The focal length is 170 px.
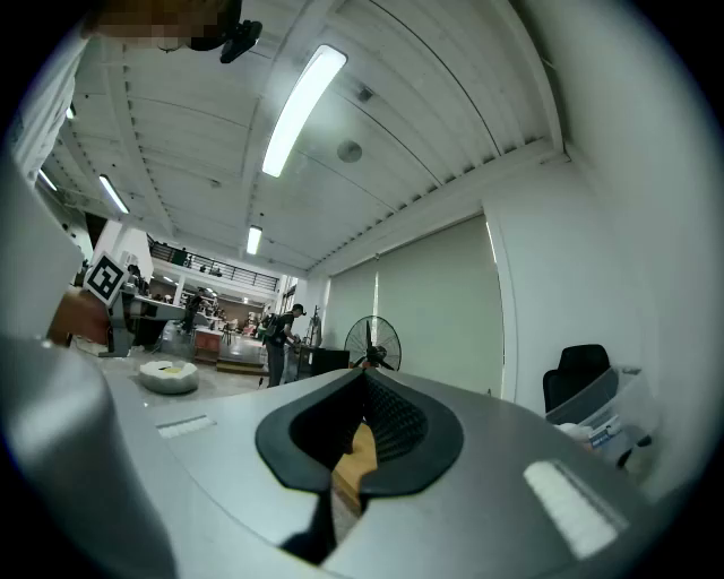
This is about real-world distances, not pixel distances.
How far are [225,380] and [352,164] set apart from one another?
407.9 cm

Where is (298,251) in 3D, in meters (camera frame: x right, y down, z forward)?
(-1.528, -0.800, 3.744)

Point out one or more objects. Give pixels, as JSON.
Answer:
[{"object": "table", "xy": [355, 458]}]

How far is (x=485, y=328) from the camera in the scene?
134.0cm

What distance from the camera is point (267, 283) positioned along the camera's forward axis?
4.723 metres

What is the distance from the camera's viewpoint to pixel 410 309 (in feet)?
6.883

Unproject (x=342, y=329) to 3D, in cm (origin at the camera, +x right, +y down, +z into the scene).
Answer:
(-43.2, 83.6, 322.7)

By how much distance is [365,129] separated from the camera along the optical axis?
1.217 metres

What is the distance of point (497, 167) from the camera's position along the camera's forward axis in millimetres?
1222

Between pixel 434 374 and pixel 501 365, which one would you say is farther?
pixel 434 374

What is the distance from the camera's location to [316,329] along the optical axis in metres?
3.165

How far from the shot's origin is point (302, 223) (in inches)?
106.68

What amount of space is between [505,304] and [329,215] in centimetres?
244.6

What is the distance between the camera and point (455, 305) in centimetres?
163.9

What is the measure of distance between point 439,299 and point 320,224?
85.00 inches

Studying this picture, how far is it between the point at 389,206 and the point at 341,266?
1768mm

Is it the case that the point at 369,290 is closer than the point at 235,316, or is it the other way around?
the point at 369,290

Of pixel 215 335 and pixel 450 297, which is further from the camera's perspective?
pixel 215 335
